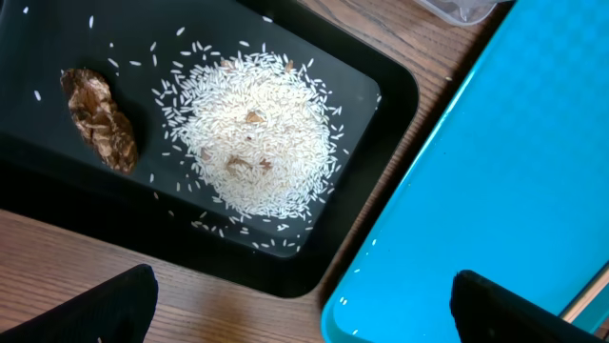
How far from the camera would you say the surface at (x=494, y=196) is (mm)? Digits only.
281
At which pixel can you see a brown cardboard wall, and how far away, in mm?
No brown cardboard wall in this image.
Point to the teal tray, then give the depth in mm.
(x=495, y=171), 273 mm
How far from the camera would you say the black tray seen at (x=57, y=171) is (mm)? Digits only.
217
How far does the surface at (x=541, y=63) lie from the point of view of this shot (mm)? Digits only.
248
